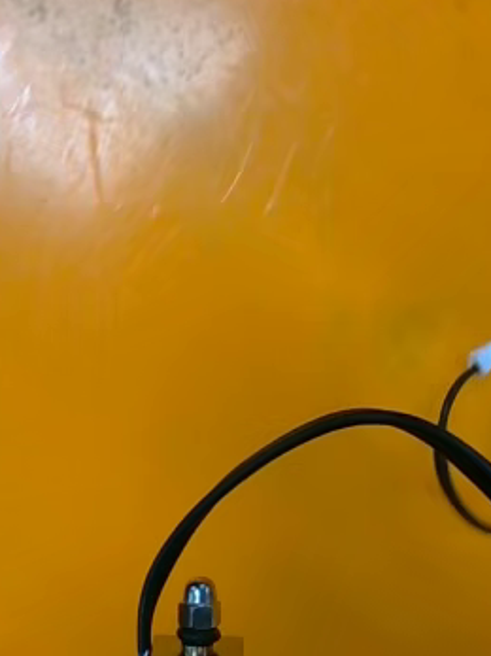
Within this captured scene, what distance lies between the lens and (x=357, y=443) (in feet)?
0.615

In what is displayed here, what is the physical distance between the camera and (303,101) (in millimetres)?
178

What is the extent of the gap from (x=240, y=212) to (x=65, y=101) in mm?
48

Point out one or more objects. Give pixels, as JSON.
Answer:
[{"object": "black cable", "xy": [346, 416]}]

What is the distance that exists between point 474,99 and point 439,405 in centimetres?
7.3

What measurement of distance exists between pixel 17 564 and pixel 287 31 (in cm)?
14.6

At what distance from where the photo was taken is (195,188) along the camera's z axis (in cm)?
17.8

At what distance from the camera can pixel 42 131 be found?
0.175 metres

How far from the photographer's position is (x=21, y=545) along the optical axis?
18.4 centimetres

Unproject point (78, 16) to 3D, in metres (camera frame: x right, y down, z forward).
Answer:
(-0.038, -0.070, 0.173)

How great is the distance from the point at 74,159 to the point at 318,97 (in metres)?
0.058

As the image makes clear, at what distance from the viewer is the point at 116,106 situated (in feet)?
0.575

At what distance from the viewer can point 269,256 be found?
0.181 metres

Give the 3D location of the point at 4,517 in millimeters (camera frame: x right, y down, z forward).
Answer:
(-62, 48, 183)

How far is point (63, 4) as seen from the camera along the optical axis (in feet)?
0.565
